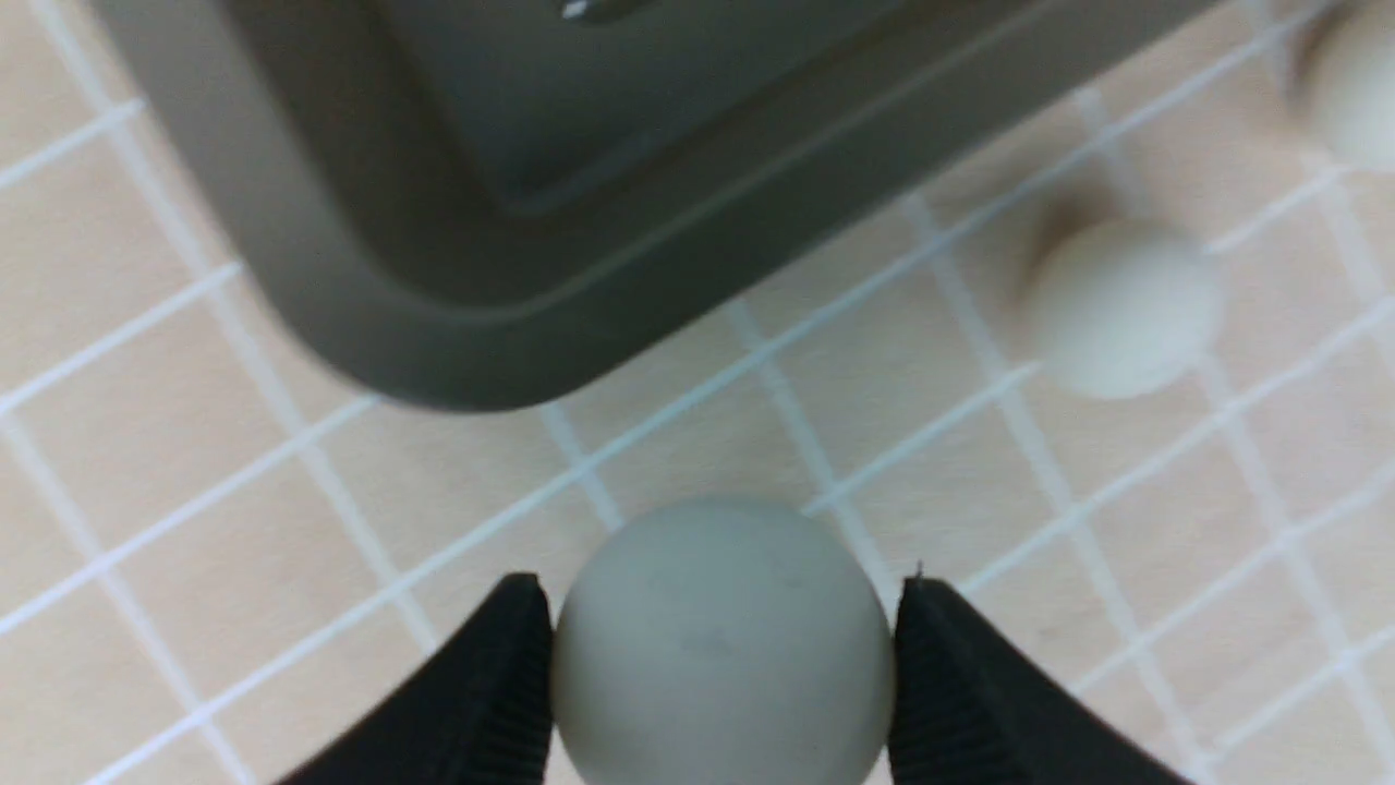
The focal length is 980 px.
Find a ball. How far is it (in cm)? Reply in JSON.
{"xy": [724, 663], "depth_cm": 9.9}
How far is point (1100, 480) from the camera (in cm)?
26.0
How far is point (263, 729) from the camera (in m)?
0.223
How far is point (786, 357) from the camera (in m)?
0.243
